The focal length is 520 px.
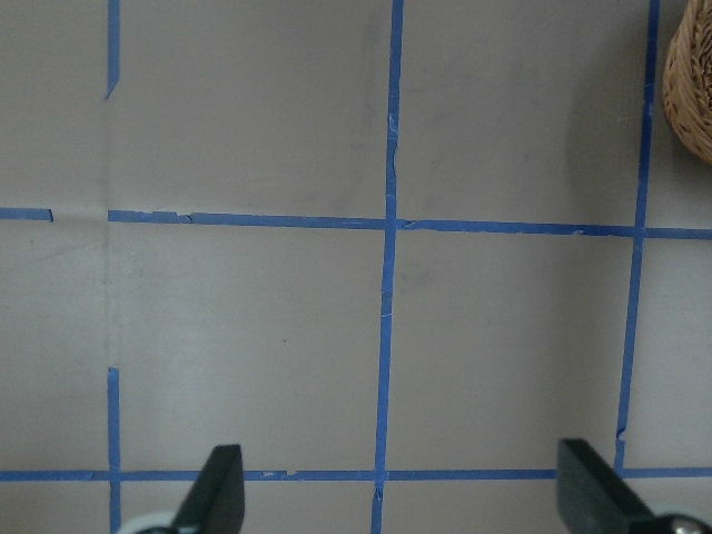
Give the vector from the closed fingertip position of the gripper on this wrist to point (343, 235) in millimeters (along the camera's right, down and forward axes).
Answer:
(-25, -88, 303)

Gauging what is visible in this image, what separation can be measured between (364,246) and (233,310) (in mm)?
131

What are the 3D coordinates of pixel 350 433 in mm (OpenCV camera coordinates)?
(-6, 154, 482)

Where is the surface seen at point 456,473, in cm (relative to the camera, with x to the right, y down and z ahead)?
(9.5, 19.6, 49.3)

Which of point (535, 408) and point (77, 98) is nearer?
point (77, 98)

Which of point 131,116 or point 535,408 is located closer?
point 131,116

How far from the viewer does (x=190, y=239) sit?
45.4cm

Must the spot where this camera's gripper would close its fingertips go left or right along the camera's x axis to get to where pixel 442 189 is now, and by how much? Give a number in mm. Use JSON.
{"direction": "right", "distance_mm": 64}

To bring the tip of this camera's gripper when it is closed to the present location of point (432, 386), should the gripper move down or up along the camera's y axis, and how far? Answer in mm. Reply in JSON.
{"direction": "down", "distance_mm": 53}

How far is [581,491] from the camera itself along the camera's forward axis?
12.9cm

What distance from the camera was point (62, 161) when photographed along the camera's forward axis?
1.445 feet

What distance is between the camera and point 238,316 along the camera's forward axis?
0.464 meters

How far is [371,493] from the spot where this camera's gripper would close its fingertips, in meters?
0.364

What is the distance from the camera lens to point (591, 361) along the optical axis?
0.492 meters

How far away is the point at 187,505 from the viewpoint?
0.114 metres

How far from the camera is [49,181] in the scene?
0.441 m

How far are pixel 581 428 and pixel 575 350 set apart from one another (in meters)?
0.078

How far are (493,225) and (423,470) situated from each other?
0.787 ft

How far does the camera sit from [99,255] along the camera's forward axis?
45.0 centimetres

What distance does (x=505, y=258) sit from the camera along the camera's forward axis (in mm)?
476

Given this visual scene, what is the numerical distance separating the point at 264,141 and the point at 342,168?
0.235 ft

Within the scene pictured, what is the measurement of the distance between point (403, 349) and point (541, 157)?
216 mm

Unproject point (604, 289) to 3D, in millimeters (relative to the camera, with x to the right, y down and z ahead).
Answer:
(233, 20, 486)

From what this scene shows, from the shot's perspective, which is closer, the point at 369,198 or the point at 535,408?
the point at 369,198

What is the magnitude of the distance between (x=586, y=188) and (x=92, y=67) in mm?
447
